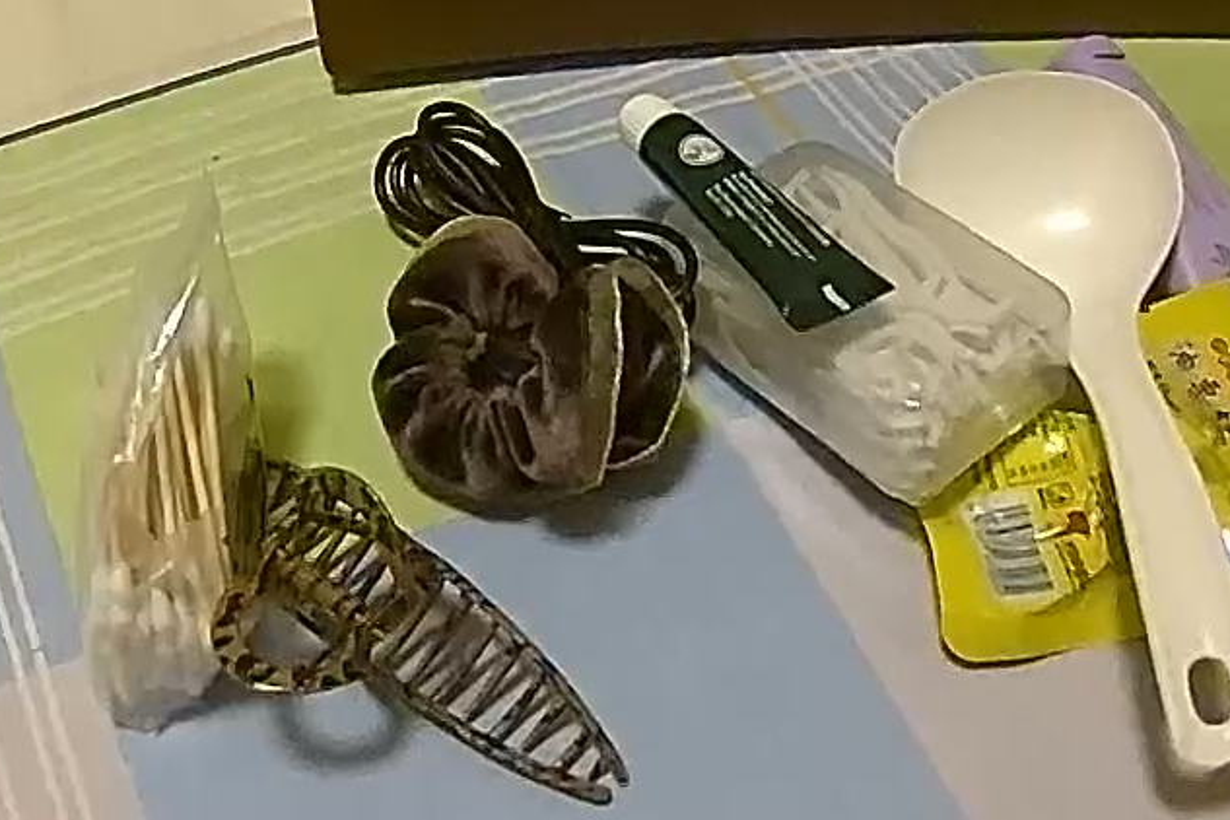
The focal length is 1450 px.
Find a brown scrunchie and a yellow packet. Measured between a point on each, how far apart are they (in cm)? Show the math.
Brown scrunchie: pixel (529, 377), depth: about 28.8 cm
Yellow packet: pixel (1026, 535), depth: about 29.7 cm
Offset in the image plane: about 11.2 cm
Depth offset = 29.7 - 28.8 = 0.9 cm
Total distance = sqrt(offset in the image plane^2 + depth offset^2) = sqrt(11.2^2 + 0.9^2) = 11.2 cm
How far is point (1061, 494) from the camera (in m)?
0.298
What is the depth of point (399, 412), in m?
0.306
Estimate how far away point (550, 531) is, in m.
0.310
